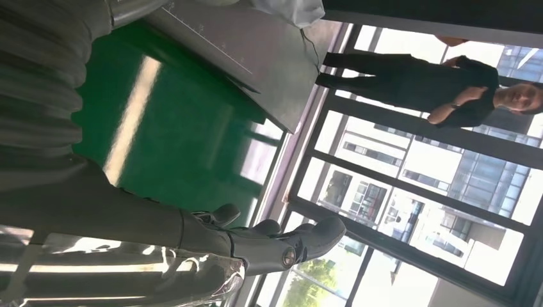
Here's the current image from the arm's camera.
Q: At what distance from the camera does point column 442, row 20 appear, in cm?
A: 34.5
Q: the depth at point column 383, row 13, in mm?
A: 378
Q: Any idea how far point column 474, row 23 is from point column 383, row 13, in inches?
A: 4.3
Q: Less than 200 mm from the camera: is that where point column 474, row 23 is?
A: no
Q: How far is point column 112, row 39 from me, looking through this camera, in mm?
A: 285
